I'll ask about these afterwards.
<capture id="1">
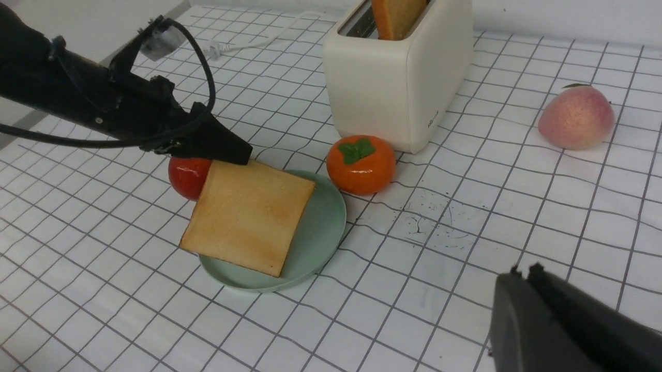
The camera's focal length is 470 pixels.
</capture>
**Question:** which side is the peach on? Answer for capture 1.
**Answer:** right

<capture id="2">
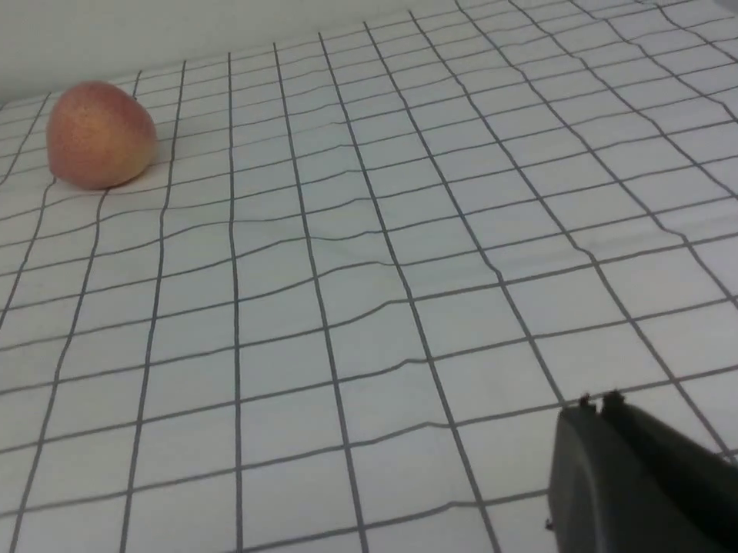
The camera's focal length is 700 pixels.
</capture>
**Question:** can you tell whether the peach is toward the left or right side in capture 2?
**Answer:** left

